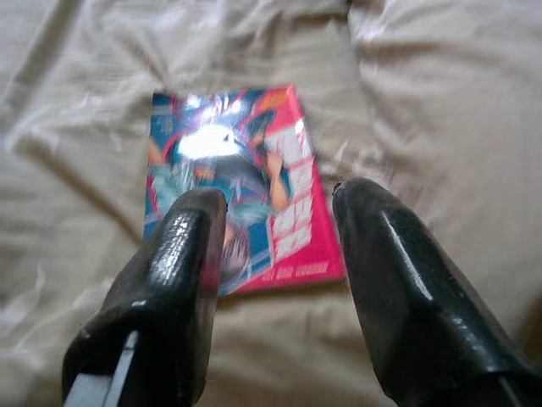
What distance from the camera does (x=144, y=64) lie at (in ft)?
1.31

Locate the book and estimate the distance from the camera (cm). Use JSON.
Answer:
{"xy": [241, 181], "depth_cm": 29.4}

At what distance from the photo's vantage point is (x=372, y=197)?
0.08 meters

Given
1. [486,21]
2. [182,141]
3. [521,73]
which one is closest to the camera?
[521,73]

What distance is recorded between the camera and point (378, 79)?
299 millimetres

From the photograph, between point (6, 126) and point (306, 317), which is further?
point (6, 126)

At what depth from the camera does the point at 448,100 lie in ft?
0.74

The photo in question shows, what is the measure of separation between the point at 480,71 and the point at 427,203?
0.320ft

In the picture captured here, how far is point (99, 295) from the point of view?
0.25m

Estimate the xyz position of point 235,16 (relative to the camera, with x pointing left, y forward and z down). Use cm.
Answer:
(4.3, 45.0, -24.6)

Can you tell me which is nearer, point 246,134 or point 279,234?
point 279,234

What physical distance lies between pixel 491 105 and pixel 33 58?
49.2 cm

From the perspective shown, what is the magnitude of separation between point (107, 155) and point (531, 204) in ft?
1.06

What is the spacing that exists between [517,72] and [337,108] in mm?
159

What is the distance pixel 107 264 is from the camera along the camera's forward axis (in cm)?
26.4

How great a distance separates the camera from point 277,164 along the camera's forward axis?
0.30 metres

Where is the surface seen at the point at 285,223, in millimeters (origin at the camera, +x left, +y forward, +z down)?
(-14, 270, 19)

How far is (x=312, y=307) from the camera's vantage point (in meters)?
0.23
